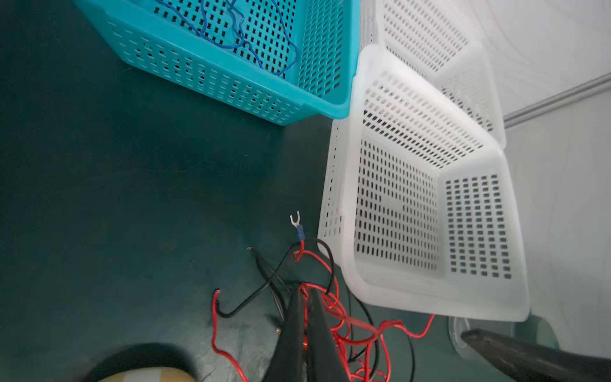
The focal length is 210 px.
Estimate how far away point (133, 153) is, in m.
0.208
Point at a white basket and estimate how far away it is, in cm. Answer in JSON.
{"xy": [418, 226], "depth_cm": 38.0}
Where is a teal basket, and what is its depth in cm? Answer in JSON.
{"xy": [151, 37], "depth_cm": 14.2}
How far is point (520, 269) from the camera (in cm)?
31.9
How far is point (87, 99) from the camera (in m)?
0.200
